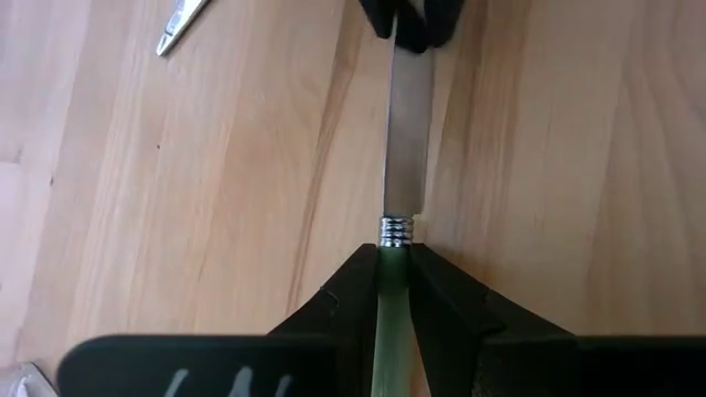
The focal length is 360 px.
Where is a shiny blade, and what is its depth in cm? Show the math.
Pixel: (413, 66)
Opposite edges: (403, 216), (413, 54)
Apparent span = √((413 - 403)² + (216 - 54)²) = 162 px
Real span ≈ 5.1 cm
Depth = focal length · real span / apparent span = 360 · 5.1 / 162 = 11.3 cm
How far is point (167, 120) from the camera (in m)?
0.171
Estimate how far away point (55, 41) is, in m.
0.231
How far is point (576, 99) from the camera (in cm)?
9.6
